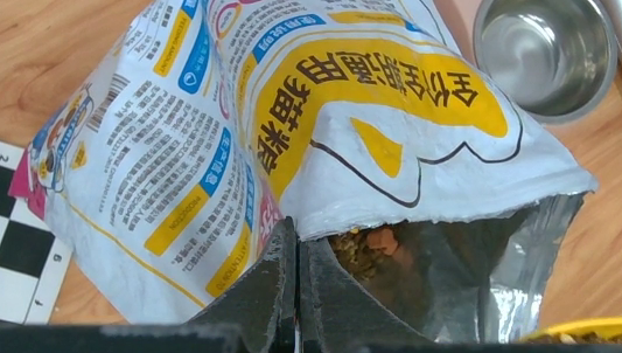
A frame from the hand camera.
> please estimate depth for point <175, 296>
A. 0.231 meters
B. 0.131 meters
A
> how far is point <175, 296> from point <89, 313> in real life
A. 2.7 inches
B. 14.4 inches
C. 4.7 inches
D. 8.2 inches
D
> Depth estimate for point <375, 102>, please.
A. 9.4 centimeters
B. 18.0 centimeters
B
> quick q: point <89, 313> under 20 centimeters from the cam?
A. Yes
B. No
B
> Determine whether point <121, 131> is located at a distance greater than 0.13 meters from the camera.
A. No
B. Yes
B
